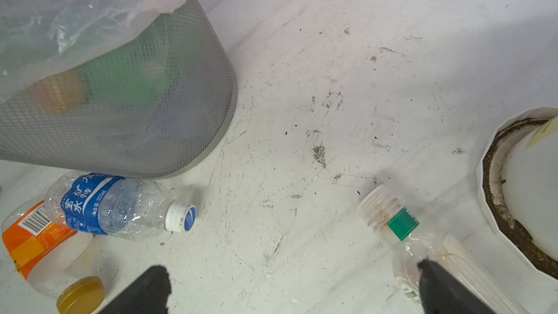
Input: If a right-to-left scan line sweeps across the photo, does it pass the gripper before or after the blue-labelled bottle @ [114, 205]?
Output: Before.
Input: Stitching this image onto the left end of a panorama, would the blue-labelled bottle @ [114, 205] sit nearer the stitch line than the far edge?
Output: No.
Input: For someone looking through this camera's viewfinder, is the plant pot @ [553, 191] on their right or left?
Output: Right.
